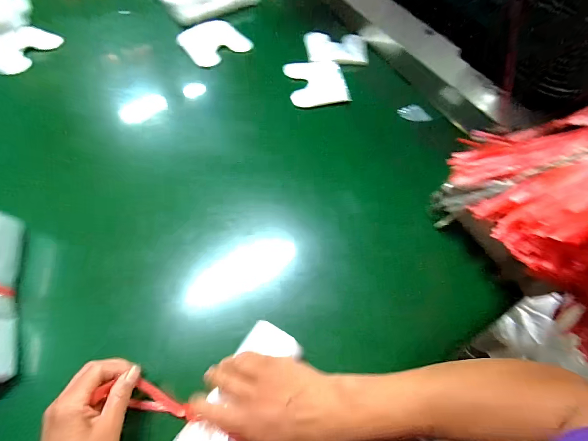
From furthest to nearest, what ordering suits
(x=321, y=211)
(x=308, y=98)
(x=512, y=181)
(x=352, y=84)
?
(x=321, y=211), (x=352, y=84), (x=308, y=98), (x=512, y=181)

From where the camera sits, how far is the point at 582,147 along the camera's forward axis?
0.34 m

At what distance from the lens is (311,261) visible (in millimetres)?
835

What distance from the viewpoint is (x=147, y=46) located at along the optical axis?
70.0 centimetres

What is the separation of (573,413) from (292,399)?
21.8 cm

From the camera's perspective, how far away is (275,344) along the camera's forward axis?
0.34 m

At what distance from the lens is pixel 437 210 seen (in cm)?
44.3

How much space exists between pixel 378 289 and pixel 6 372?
2.161ft

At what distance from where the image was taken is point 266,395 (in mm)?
274

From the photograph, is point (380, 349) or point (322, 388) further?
point (380, 349)

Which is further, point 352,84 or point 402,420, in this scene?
point 352,84

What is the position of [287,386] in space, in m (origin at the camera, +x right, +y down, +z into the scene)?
(-0.006, 0.157, 0.281)

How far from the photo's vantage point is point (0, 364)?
0.33 meters

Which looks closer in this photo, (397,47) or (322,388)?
(322,388)

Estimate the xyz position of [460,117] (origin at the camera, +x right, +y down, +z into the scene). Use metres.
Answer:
(0.297, -0.183, 0.530)

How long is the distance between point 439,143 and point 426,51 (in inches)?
6.90

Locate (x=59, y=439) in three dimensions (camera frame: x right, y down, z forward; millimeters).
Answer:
(-198, 185, 251)

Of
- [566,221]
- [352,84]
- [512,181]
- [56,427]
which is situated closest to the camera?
[56,427]

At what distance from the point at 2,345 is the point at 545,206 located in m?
0.62

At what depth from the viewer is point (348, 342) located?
0.75 meters

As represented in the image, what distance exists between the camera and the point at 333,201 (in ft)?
2.55

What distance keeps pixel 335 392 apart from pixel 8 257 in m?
0.43

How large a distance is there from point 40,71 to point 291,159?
0.56 metres
